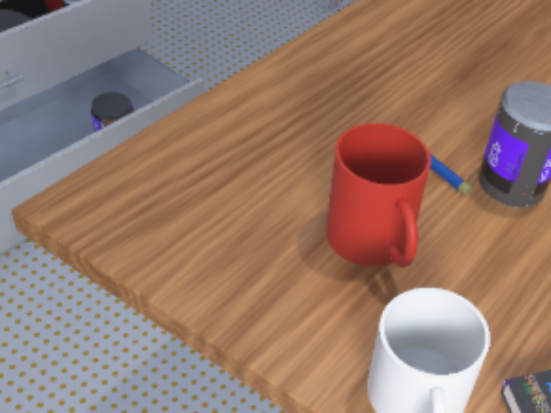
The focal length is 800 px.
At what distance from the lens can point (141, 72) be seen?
6.622ft

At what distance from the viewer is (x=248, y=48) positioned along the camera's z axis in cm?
224.9

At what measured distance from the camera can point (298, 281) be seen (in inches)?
27.99

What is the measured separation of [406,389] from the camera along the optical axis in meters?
0.57

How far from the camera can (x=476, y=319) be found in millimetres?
594

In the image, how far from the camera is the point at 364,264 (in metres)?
0.72
